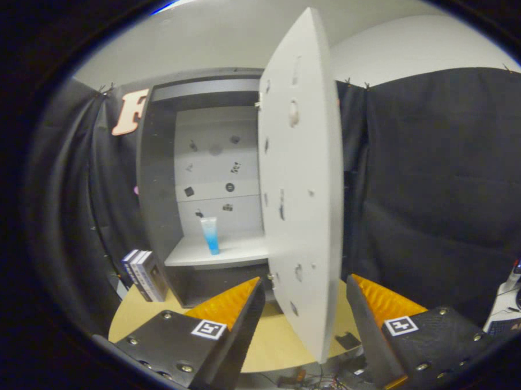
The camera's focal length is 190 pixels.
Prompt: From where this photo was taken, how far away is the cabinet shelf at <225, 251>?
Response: 58 centimetres

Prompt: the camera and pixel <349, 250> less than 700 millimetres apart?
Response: no

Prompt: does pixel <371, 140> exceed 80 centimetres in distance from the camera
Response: yes

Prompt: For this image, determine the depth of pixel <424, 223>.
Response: 71 centimetres

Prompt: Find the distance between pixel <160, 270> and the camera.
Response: 49 centimetres

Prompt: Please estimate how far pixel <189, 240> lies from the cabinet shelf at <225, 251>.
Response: 21 centimetres

